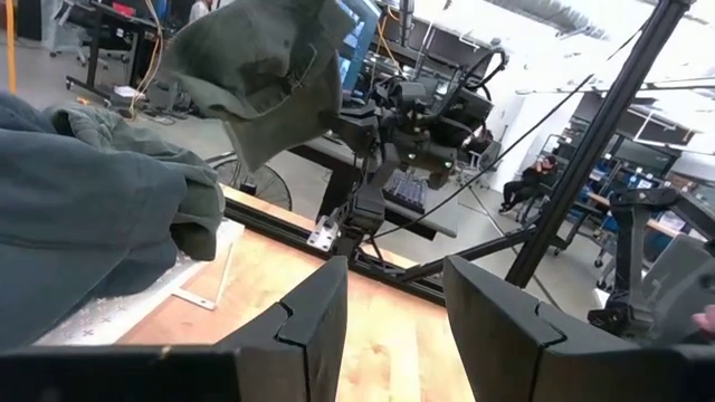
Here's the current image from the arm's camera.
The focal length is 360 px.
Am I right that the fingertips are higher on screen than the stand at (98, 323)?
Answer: Yes
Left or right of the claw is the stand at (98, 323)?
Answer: Left
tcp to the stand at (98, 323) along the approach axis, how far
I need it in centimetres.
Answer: 11.7 cm
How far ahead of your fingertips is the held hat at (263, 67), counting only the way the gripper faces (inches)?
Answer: 12.0 in
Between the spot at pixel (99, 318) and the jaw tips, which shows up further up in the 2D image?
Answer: The jaw tips
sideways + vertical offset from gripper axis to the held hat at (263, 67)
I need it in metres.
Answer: 0.112 m left and 0.062 m up
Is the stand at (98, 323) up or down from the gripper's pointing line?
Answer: Down
